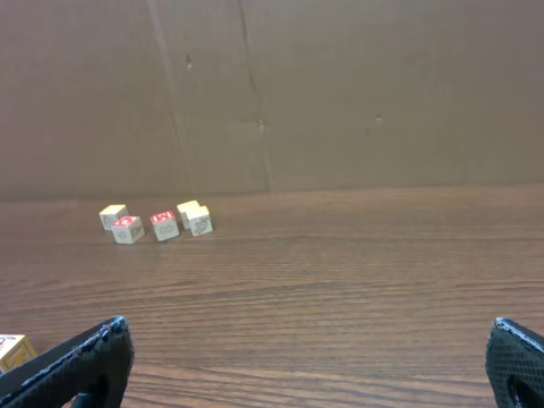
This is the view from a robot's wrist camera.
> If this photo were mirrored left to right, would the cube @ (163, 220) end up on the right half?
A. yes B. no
A
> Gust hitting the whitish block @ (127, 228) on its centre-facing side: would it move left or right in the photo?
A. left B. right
A
